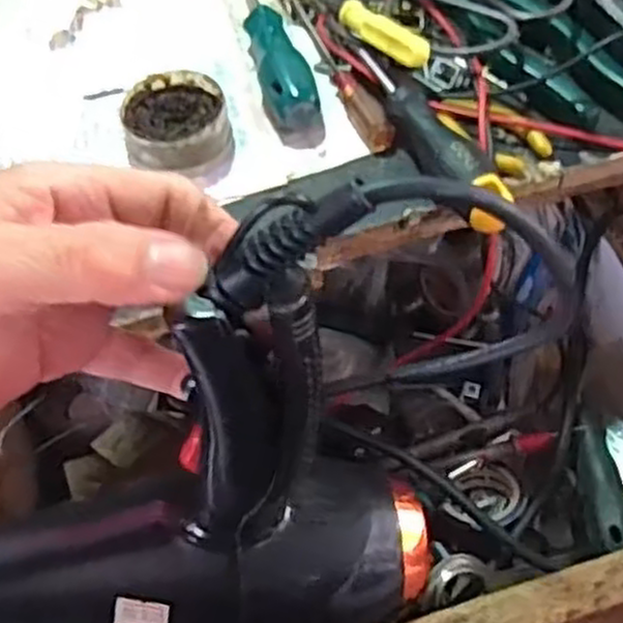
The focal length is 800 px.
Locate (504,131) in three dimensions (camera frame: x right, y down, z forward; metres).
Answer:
(0.103, -0.096, 0.421)

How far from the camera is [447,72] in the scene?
443 millimetres

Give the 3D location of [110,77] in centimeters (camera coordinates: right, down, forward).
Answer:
(-11.8, -13.8, 46.0)

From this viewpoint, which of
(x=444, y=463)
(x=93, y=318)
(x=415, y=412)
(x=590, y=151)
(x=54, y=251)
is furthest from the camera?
(x=415, y=412)

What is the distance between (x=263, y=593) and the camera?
338 millimetres

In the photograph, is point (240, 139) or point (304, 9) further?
point (304, 9)

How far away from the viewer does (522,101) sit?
0.432 metres

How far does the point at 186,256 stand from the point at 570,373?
1.072 feet

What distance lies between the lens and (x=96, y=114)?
440 mm

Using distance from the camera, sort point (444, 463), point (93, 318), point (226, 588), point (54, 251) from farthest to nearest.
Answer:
point (444, 463)
point (226, 588)
point (93, 318)
point (54, 251)

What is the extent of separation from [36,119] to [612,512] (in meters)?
0.382

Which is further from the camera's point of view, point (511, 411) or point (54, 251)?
point (511, 411)

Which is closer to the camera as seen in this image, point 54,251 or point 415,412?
point 54,251

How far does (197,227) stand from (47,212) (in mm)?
48

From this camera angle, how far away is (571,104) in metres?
0.409

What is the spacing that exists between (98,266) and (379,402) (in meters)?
0.338

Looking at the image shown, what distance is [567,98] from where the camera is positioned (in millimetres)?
410

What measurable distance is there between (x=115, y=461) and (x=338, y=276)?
18.8 centimetres

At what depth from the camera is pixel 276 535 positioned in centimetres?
33.8

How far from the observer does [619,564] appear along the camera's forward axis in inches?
14.58

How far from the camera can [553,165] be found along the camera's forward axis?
1.337ft

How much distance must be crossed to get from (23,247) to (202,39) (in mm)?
301

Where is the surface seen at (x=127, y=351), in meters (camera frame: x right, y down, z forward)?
(-0.070, 0.014, 0.308)
